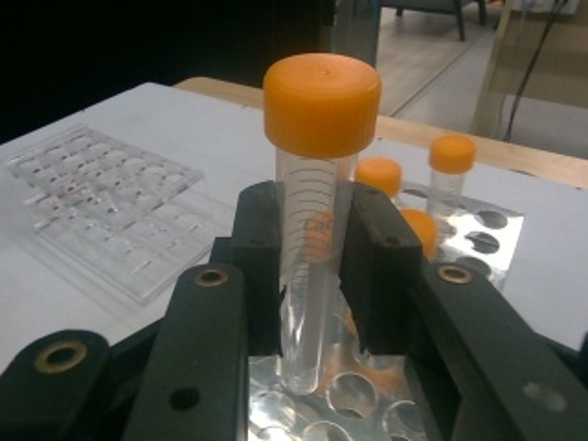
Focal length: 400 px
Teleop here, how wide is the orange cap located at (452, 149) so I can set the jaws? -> Somewhere near 20mm.
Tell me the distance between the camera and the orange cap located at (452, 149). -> The camera is 191mm from the orange cap located at (452, 149).
